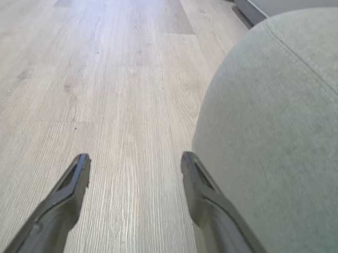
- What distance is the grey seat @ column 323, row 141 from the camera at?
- I'd say 17.6 cm.
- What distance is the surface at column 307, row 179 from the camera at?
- I'd say 17.8 cm.
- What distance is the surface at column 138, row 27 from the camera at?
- I'd say 112.3 cm.
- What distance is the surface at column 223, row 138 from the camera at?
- I'd say 30.2 cm.
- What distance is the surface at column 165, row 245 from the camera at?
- I'd say 42.3 cm.
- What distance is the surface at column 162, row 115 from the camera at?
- I'd say 67.7 cm.
